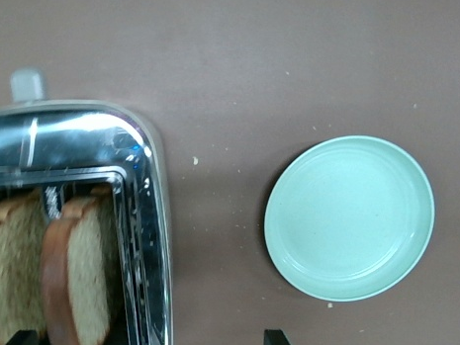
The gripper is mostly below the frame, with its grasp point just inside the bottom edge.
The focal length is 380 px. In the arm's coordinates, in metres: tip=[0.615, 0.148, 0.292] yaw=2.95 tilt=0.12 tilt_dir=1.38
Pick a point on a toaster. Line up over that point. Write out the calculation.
Toaster: at (154, 247)
Spot straight below the gripper: (162, 243)
Error right in the image ≈ -0.006 m
Error up in the image ≈ -0.002 m
Image right, in the arm's axes = (cos(yaw), sin(yaw)) = (cos(2.95), sin(2.95)) = (-0.982, 0.190)
Image up, in the arm's axes = (-sin(yaw), cos(yaw)) = (-0.190, -0.982)
Move = error right * image right + error up * image up = -0.006 * (-0.982, 0.190) + (-0.002) * (-0.190, -0.982) = (0.006, 0.001) m
Target = tip + move = (0.615, 0.148) + (0.006, 0.001) = (0.621, 0.149) m
Length of the move = sqrt(0.006^2 + 0.001^2) = 0.006 m
Lined up to begin with (within 0.02 m)? 0.006 < 0.02, so yes
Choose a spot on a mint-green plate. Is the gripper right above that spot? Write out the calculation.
Mint-green plate: at (350, 216)
Spot straight below the gripper: (162, 243)
Error right in the image ≈ 0.220 m
Error up in the image ≈ -0.033 m (measured in the arm's xy plane; from this camera angle, the point appears above the landing spot)
Image right, in the arm's axes = (cos(yaw), sin(yaw)) = (cos(2.95), sin(2.95)) = (-0.982, 0.190)
Image up, in the arm's axes = (-sin(yaw), cos(yaw)) = (-0.190, -0.982)
Move = error right * image right + error up * image up = 0.220 * (-0.982, 0.190) + (-0.033) * (-0.190, -0.982) = (-0.210, 0.074) m
Target = tip + move = (0.615, 0.148) + (-0.210, 0.074) = (0.405, 0.222) m
Length of the move = sqrt((-0.210)^2 + 0.074^2) = 0.223 m
Lined up (within 0.02 m)? 0.223 >= 0.02, so no
